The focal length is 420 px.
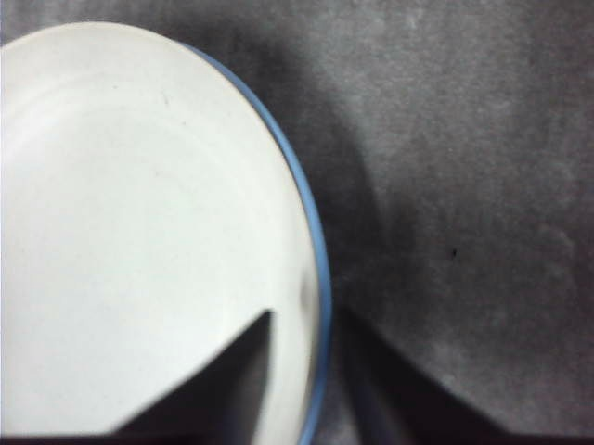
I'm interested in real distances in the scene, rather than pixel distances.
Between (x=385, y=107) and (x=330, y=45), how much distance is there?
0.032 m

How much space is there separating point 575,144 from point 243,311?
4.48 inches

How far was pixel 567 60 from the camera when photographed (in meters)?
0.120

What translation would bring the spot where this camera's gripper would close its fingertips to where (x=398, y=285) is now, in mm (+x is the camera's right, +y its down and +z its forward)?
(29, -9, 10)

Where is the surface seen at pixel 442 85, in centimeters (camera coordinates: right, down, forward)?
(4.4, -4.3, 13.3)

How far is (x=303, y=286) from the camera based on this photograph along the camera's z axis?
0.126 m

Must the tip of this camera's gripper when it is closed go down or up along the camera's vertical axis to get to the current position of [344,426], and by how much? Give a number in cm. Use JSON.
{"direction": "down", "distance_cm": 3.8}

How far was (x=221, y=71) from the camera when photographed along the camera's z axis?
0.131 m

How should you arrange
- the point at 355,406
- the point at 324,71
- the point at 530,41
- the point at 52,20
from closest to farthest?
1. the point at 355,406
2. the point at 530,41
3. the point at 324,71
4. the point at 52,20

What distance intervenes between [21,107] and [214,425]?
0.169 m

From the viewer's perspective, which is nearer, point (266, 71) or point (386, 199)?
point (386, 199)

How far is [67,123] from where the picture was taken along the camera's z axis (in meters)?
0.173

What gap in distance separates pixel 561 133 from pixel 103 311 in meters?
0.172

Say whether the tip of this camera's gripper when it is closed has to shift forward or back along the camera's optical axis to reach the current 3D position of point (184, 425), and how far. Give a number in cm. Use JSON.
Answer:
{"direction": "back", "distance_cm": 5.4}

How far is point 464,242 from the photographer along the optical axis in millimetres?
127

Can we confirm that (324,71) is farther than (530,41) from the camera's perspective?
Yes

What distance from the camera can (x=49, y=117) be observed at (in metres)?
0.175

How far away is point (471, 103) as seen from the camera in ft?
0.424

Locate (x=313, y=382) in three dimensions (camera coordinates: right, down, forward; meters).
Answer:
(0.002, 0.044, 0.115)

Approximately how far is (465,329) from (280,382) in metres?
0.058

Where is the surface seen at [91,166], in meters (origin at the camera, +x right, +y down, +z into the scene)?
(-0.087, -0.023, 0.172)

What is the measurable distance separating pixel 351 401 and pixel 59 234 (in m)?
0.143

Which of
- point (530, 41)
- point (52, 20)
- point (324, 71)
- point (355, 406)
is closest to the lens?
point (355, 406)

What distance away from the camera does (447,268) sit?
12.8cm

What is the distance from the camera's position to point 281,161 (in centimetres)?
12.4

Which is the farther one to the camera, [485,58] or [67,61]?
[67,61]

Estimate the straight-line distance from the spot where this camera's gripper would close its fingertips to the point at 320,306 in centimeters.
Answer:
0.9
